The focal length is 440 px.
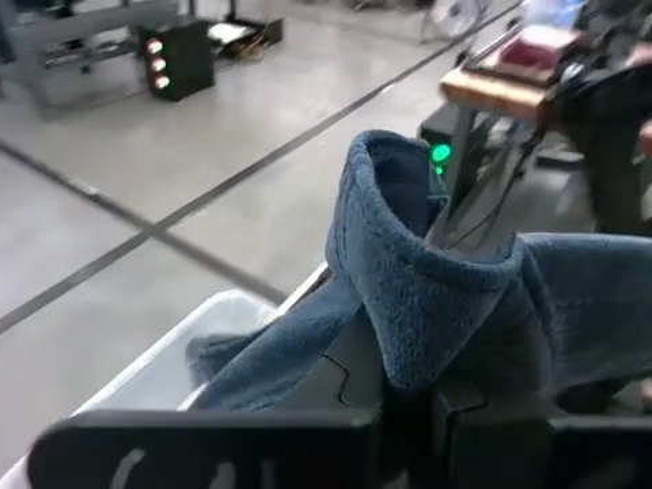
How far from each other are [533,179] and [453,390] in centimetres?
239.9

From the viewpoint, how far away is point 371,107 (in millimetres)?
3215

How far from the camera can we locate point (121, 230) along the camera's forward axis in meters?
2.104

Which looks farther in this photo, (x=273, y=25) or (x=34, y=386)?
(x=273, y=25)

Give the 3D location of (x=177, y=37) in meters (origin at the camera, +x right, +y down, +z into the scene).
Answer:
(-0.998, -1.395, 3.020)

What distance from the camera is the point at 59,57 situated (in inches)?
119.52

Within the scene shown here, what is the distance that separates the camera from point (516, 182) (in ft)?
6.995

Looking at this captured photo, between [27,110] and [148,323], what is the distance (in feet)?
7.225

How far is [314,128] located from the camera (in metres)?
2.950

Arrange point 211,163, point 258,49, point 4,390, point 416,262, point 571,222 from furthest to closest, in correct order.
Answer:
point 258,49 > point 211,163 > point 571,222 > point 4,390 > point 416,262

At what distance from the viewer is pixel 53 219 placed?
7.079ft

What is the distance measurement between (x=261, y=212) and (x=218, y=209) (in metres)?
0.219

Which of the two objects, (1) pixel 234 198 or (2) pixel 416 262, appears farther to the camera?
(1) pixel 234 198

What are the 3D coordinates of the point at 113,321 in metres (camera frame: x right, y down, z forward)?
(-0.796, 0.289, 1.693)

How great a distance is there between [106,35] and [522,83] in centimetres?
312.0

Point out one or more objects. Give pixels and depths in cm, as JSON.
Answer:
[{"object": "denim", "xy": [450, 326], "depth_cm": 6.8}]

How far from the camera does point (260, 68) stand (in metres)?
3.717

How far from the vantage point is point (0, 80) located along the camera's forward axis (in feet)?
10.566
